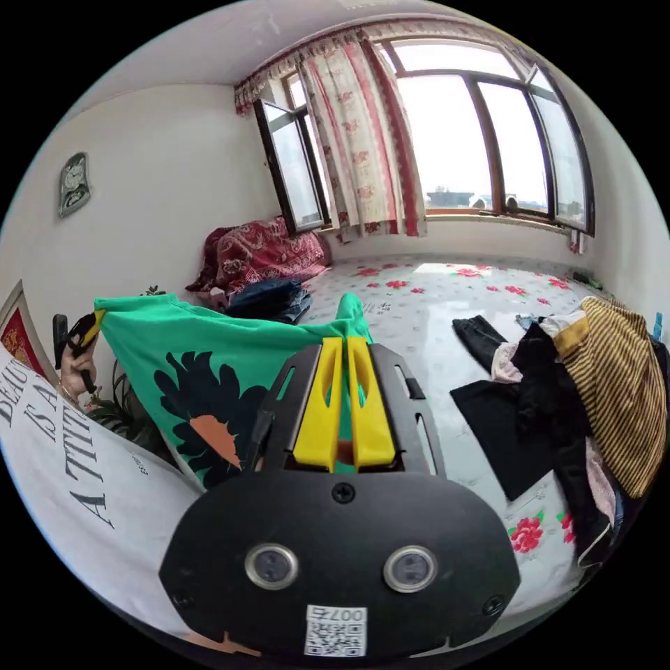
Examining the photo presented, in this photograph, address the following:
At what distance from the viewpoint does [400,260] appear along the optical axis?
1.81 meters

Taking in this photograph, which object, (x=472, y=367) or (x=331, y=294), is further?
(x=331, y=294)

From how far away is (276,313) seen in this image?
1016 millimetres

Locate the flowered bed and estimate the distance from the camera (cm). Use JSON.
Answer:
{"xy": [447, 307], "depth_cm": 95.4}

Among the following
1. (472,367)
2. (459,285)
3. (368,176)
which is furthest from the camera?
(368,176)

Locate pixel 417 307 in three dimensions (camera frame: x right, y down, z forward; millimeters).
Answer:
(441, -199, 1018)

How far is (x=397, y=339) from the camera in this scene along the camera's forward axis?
0.83 meters

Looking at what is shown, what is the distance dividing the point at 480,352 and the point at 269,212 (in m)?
2.60

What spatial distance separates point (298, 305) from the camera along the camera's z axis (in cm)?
102.2

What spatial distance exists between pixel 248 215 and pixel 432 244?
2.02m

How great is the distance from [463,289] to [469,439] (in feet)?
3.34

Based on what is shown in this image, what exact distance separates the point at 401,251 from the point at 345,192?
2.719 feet

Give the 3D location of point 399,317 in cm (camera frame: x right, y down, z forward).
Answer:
(31.7, -13.1, 96.7)

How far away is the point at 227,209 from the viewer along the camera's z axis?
162.7 cm

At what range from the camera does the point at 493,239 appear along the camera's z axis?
1.31 m

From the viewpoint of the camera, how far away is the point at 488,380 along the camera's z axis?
529mm

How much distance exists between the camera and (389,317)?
99.1cm
